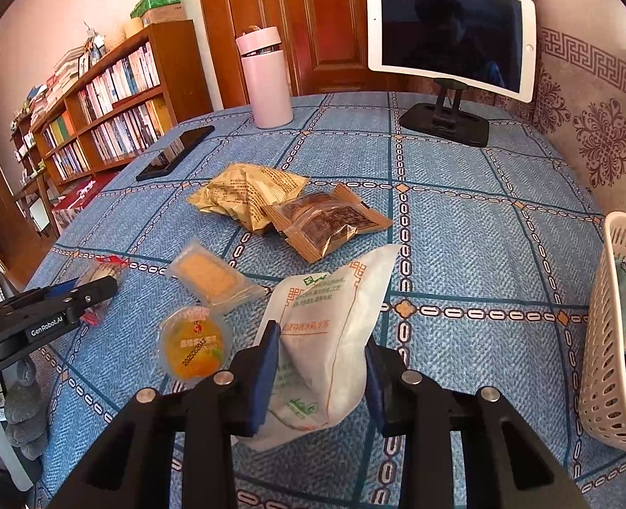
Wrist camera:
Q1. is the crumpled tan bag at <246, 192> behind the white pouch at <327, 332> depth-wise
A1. yes

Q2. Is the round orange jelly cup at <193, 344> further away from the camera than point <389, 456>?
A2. yes

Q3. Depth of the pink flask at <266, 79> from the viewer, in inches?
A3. 12.7 inches

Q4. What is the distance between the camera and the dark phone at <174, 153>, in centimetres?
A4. 36.9 centimetres

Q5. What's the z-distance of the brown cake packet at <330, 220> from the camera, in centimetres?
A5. 18.4 centimetres

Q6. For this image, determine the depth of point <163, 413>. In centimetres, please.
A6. 6.1 centimetres

